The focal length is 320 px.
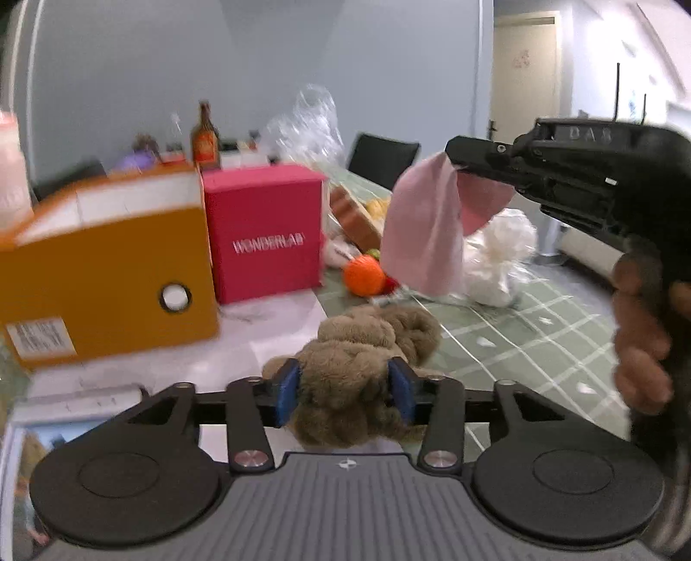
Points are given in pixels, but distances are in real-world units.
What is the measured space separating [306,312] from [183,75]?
108.8cm

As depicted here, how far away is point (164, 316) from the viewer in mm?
219

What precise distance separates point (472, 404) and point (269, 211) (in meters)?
0.237

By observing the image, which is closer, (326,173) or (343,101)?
(326,173)

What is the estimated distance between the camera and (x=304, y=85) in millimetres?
1041

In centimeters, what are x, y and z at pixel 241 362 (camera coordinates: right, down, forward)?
(-8.2, 5.9, 23.5)

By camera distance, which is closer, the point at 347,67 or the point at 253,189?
the point at 253,189

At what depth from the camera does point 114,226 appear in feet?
0.556

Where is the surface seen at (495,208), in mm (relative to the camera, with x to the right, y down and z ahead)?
(107, -56, 211)

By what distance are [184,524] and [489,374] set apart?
0.244m

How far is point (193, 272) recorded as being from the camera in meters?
0.216

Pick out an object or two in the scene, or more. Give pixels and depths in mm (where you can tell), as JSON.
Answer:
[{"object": "pink cloth", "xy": [423, 233], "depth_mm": 214}, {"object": "brown plush toy", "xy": [367, 345]}, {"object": "red WONDERLAB box", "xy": [264, 233], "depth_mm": 283}, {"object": "orange box", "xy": [108, 276], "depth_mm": 181}, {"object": "orange knitted ball", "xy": [365, 274], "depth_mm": 313}, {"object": "green gridded tablecloth", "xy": [518, 345], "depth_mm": 265}]

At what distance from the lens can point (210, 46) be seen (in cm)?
82.8

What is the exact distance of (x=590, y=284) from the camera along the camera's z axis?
6.470ft

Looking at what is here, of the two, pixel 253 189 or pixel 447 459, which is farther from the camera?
pixel 253 189

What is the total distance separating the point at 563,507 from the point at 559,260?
2806mm

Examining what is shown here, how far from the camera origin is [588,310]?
31.9cm

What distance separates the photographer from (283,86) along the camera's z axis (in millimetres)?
1013
